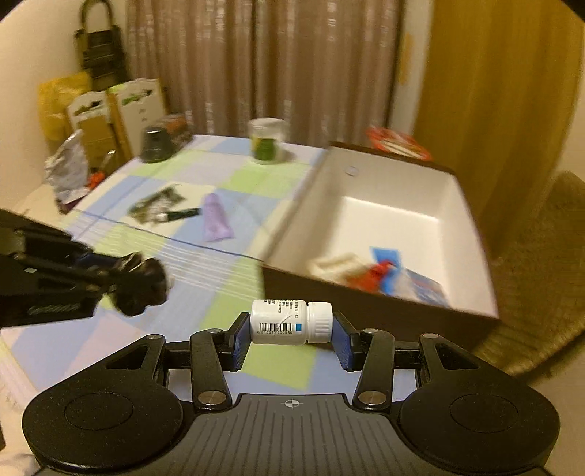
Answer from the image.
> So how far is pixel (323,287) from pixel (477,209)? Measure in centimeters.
Best guess: 76.7cm.
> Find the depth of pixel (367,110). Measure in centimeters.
Estimated at 134.1cm.
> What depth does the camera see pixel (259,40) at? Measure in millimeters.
Close to 1195mm.
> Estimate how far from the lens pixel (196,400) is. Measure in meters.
That's 0.055m.
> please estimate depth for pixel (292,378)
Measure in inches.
Depth: 11.0in.
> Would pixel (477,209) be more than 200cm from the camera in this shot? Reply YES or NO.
NO.
